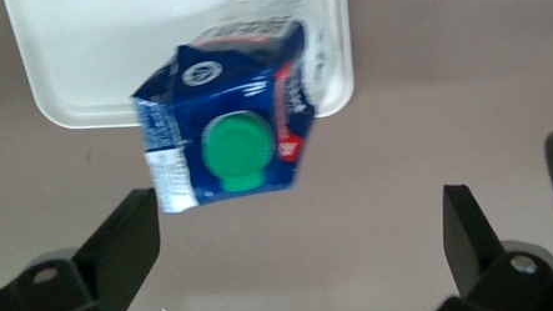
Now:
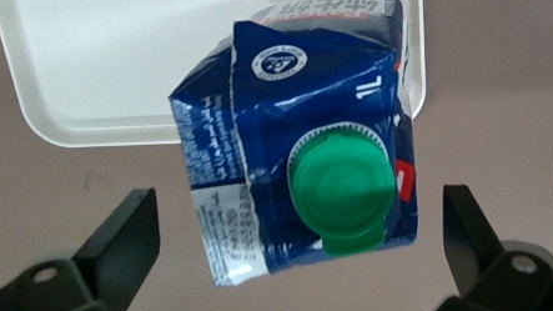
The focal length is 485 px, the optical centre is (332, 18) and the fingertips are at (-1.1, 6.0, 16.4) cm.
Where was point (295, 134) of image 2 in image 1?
[210, 118]
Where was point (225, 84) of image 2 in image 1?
[167, 87]
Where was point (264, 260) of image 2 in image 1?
[194, 196]
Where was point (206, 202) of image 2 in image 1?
[155, 160]
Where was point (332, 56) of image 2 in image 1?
[236, 69]
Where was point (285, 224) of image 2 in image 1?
[205, 173]
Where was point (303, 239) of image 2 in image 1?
[215, 182]
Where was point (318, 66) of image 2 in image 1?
[228, 75]
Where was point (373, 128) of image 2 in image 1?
[263, 114]
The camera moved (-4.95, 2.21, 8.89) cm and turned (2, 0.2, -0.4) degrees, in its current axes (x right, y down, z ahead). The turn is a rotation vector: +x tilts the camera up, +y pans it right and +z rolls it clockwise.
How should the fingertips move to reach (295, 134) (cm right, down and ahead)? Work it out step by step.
In image 1: (210, 118)
Lens distortion: small
Corrected for the turn = (210, 118) rotated by (-2, -0.2, 0.4) degrees = (206, 135)
Shift in x = 206 − 295 = -89 px
Pixels from centre = 206 − 332 = -126 px
Depth = (focal length × move right − pixels from centre × move ahead) / shift = (485 × (-4.95) − (-126) × 8.89) / (-89) = (-2400.75 − (-1120.14)) / (-89) = -1280.61 / (-89) = 14.4 cm
Right of the camera = (x − centre x) × depth / focal length = (295 − 332) × 14.4 / 485 = -1.1 cm
Down from the camera = (y − centre y) × depth / focal length = (134 − 18) × 14.4 / 485 = 3.4 cm
From the fingertips = (right, down, depth) − fingertips = (-1.1, 3.4, 14.4) − (-1.1, 6.0, 16.4) = (0.0, -2.6, -2.0) cm
Would the fingertips close on that exact spot? no
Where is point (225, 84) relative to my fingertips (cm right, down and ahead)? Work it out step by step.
In image 1: (167, 87)
Lens distortion: small
Corrected for the turn = (167, 87) rotated by (-2, -0.2, 0.4) degrees = (164, 103)
Shift in x = 164 − 225 = -61 px
Pixels from centre = 164 − 332 = -168 px
Depth = (focal length × move right − pixels from centre × move ahead) / shift = (485 × (-4.95) − (-168) × 8.89) / (-61) = (-2400.75 − (-1493.52)) / (-61) = -907.23 / (-61) = 14.9 cm
Right of the camera = (x − centre x) × depth / focal length = (225 − 332) × 14.9 / 485 = -3.3 cm
Down from the camera = (y − centre y) × depth / focal length = (84 − 18) × 14.9 / 485 = 2.0 cm
From the fingertips = (right, down, depth) − fingertips = (-3.3, 2.0, 14.9) − (-1.1, 6.0, 16.4) = (-2.2, -4.0, -1.5) cm
Would the fingertips close on that exact spot? no
